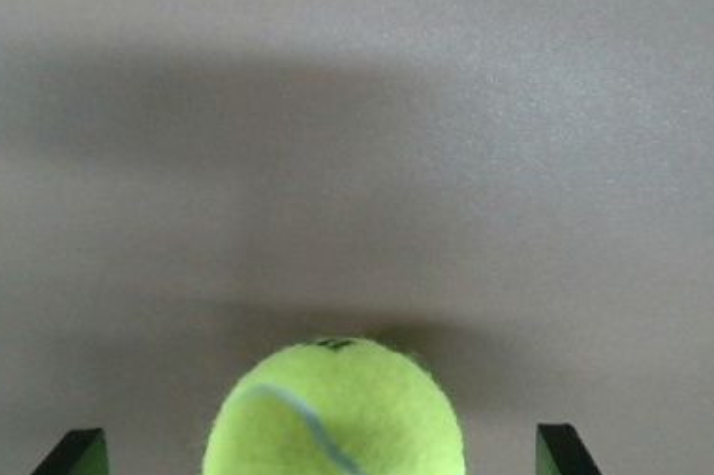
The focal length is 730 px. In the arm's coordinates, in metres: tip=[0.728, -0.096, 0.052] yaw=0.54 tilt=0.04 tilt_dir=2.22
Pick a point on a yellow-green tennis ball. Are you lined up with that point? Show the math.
Yellow-green tennis ball: at (335, 472)
Where the gripper would land: (323, 434)
Offset right in the picture ≈ 0.003 m
Offset up in the picture ≈ -0.007 m
Picture right, in the arm's axes = (cos(yaw), sin(yaw)) = (cos(0.54), sin(0.54)) = (0.858, 0.514)
Picture up, in the arm's axes = (-sin(yaw), cos(yaw)) = (-0.514, 0.858)
Move = offset right · picture right + offset up · picture up = 0.003 · (0.858, 0.514) + (-0.007) · (-0.514, 0.858) = (0.006, -0.004) m
Target = tip + move = (0.728, -0.096) + (0.006, -0.004) = (0.734, -0.100) m
Length of the move = √(0.006² + (-0.004)²) = 0.007 m
Lined up (within 0.02 m)? 0.007 < 0.02, so yes
